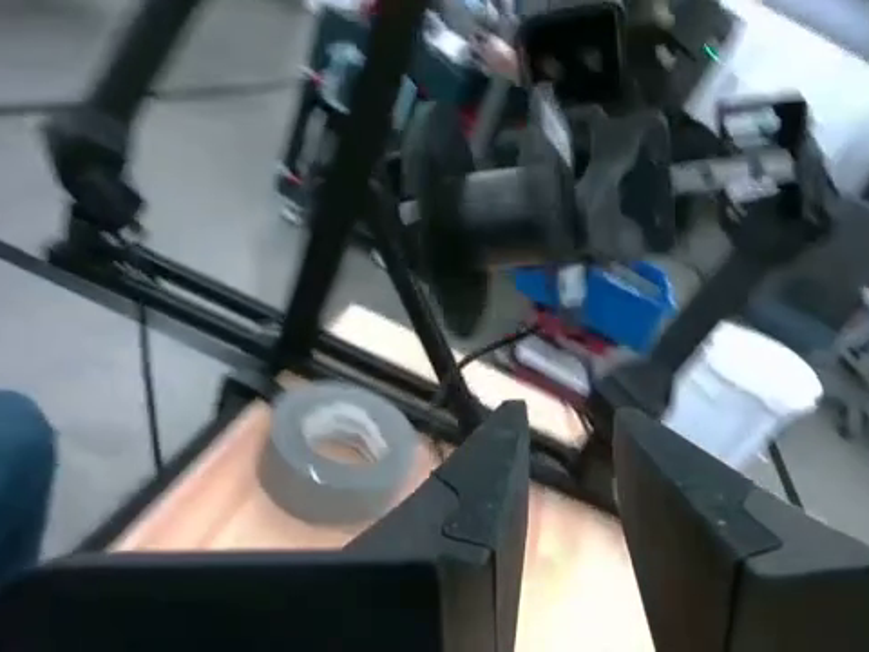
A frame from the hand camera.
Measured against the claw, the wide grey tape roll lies left.
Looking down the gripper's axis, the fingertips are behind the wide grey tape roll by 30.7 cm.
